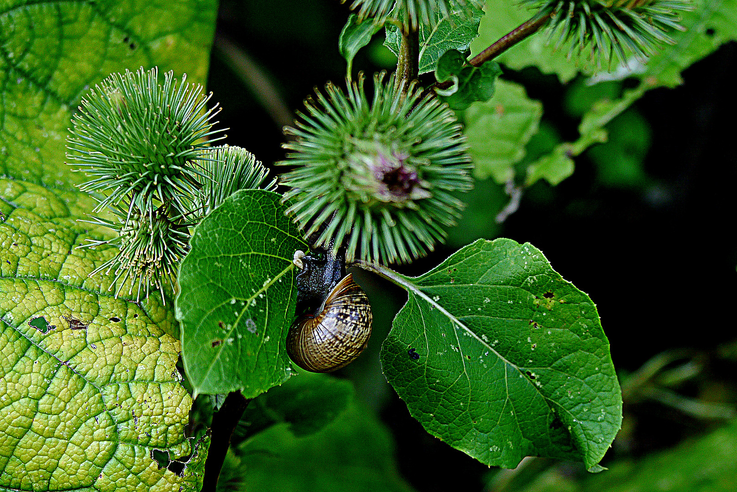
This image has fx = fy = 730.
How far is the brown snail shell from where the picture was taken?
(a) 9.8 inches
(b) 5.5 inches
b
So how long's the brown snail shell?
0.9 inches
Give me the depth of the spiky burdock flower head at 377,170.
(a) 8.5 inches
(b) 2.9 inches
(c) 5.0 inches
c
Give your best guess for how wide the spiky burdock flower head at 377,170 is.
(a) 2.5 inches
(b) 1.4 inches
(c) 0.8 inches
b
